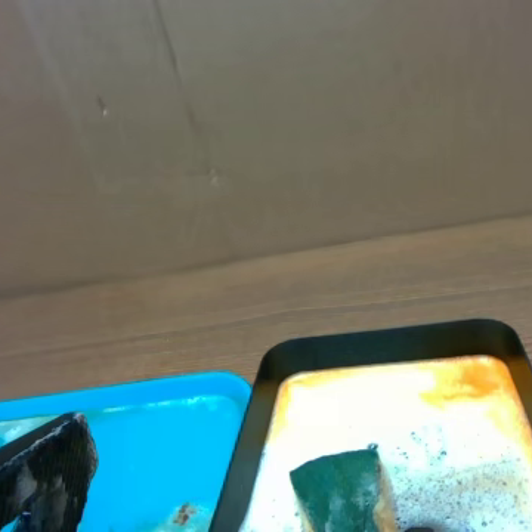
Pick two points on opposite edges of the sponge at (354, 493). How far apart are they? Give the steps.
Real span ~ 5.0 cm
Opposite edges: (299, 502), (388, 488)
Span in the image = sqrt((388 - 299)**2 + (502 - 488)**2) = 90 px
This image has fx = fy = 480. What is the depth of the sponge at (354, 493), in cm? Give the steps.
Depth = focal length * real span / span in the image = 480 * 5.0 / 90 = 26.7 cm
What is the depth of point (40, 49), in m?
0.536
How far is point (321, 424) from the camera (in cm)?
33.6
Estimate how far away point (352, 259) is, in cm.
59.3
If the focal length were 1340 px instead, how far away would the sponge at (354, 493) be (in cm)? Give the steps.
Depth = focal length * real span / span in the image = 1340 * 5.0 / 90 = 74.4 cm
